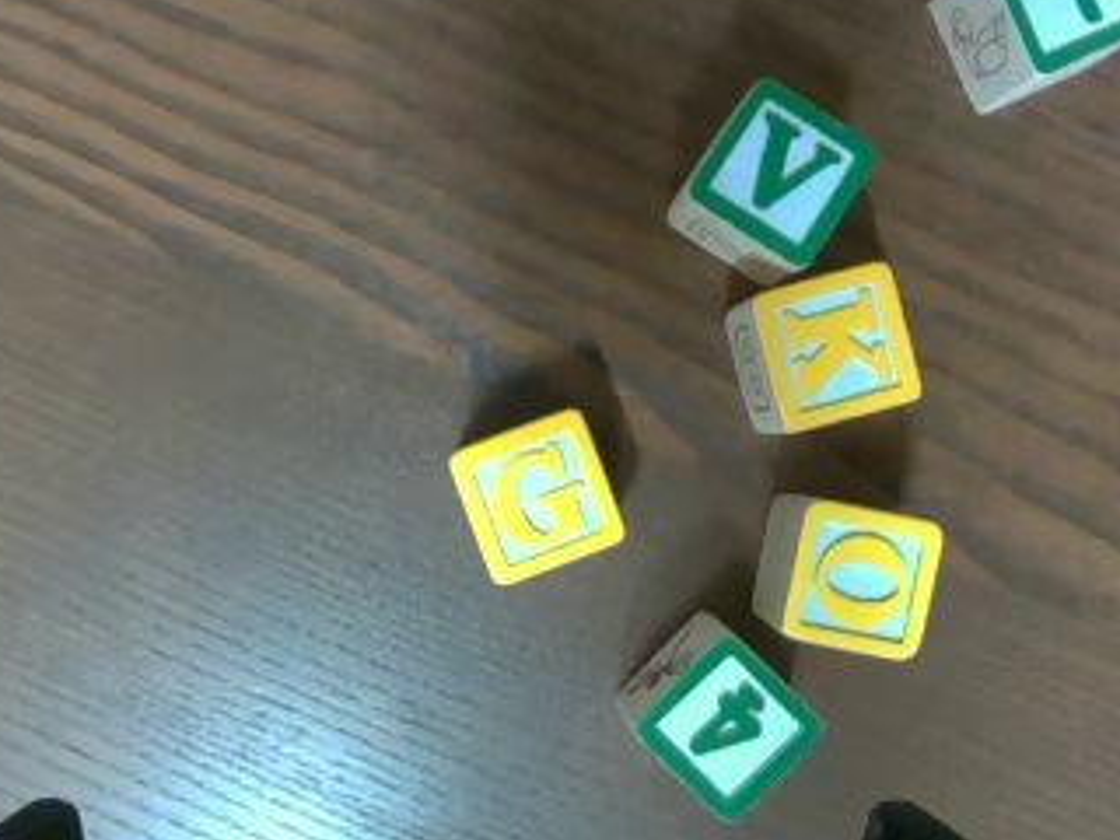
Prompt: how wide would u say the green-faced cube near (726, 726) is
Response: approx. 3.6 centimetres

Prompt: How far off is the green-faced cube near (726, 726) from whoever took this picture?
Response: approx. 24.1 centimetres

